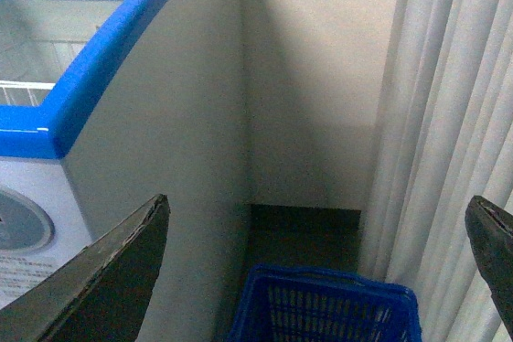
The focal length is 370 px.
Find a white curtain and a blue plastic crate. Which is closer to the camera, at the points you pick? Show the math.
White curtain: pixel (486, 86), depth ≈ 40.8 cm
Blue plastic crate: pixel (321, 305), depth ≈ 69.0 cm
Comparison: 40.8 < 69.0
Closer: white curtain
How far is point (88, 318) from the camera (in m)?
0.066
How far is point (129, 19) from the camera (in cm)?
31.3
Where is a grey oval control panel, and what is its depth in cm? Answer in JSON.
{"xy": [15, 222], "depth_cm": 27.5}
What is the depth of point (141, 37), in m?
0.328
